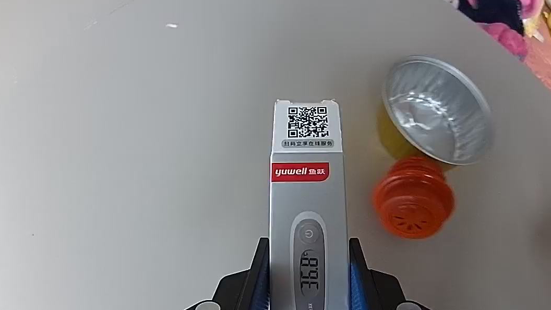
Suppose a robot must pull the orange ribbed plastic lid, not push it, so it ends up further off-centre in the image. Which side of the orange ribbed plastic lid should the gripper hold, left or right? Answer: Right
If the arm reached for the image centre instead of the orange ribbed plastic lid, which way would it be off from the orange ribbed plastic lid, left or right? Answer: Left
